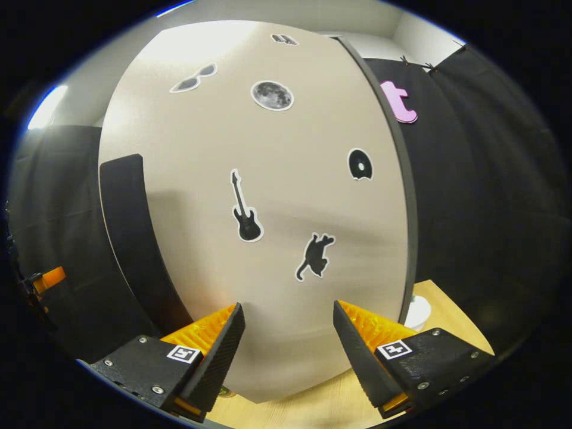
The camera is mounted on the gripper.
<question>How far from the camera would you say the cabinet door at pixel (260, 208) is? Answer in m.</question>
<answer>0.15 m or so.</answer>
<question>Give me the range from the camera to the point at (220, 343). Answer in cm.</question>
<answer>Roughly 8 cm from the viewpoint.</answer>
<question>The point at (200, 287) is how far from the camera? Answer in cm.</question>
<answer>About 13 cm from the camera.</answer>
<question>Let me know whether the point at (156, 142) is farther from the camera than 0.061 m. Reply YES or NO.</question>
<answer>YES</answer>
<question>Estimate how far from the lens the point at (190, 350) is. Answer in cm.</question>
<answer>Approximately 6 cm.</answer>
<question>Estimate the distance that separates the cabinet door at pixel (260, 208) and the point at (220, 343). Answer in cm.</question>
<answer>About 11 cm apart.</answer>
